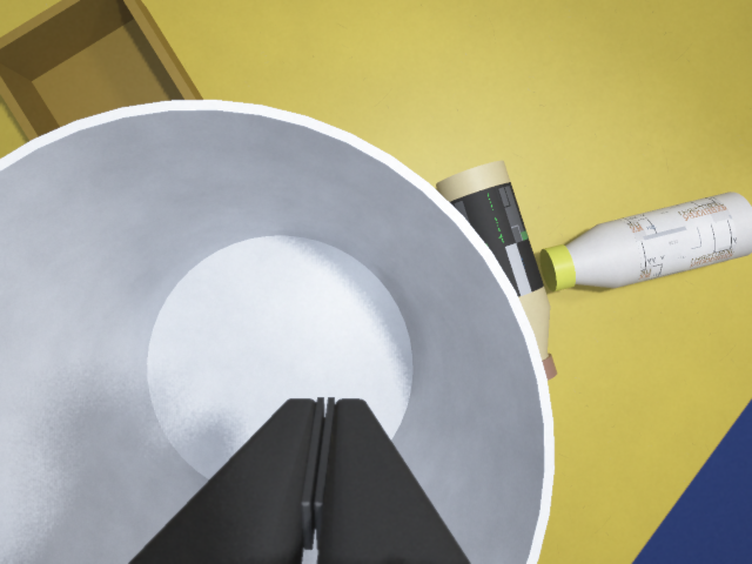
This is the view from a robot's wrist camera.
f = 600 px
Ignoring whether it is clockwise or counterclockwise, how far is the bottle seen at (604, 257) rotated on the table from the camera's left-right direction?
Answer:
around 14 deg
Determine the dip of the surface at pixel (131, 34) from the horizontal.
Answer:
around 0 deg
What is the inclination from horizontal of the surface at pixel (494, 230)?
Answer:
around 3 deg
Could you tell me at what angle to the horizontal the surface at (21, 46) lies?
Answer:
around 90 deg
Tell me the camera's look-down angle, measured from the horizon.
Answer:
around 89 deg
